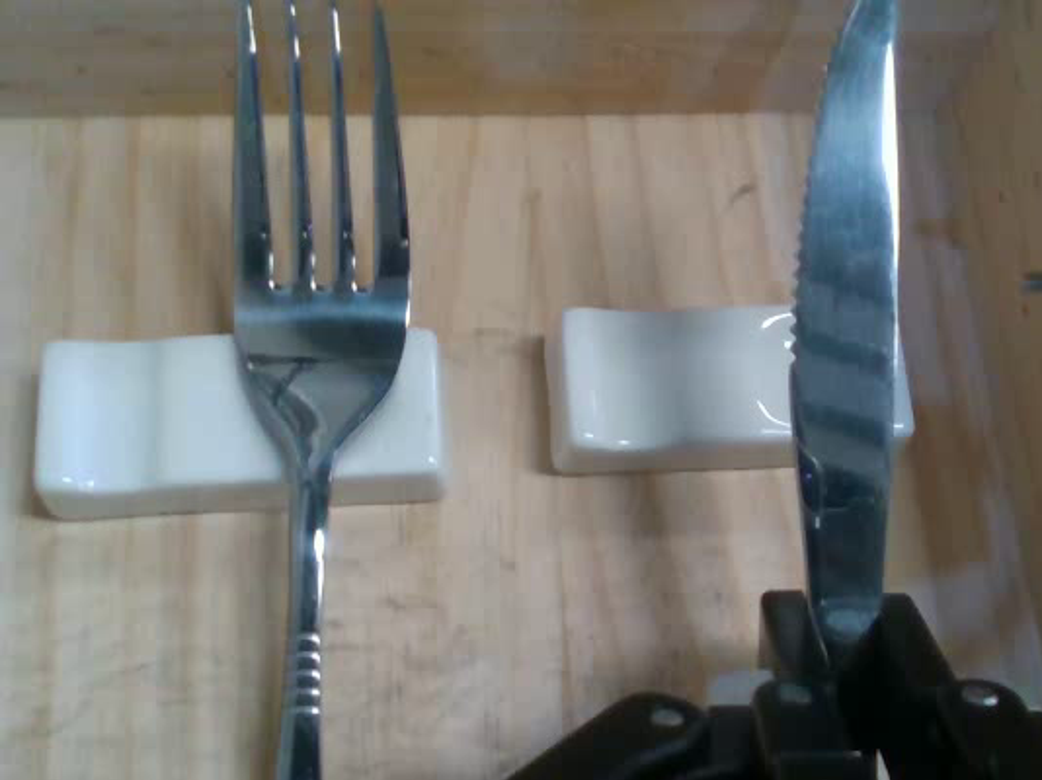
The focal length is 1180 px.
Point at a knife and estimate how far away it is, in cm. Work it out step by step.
Location: (847, 242)
Edge pixels: (794, 331), (896, 335)
Span in the image = √((896 − 794)² + (335 − 331)²) = 102 px
True span ≈ 1.4 cm
Distance = focal length × true span ÷ span in the image = 1180 × 1.4 ÷ 102 = 16.2 cm
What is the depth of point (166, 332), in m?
0.249
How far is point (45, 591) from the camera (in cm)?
22.9
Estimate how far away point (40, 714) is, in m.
0.221
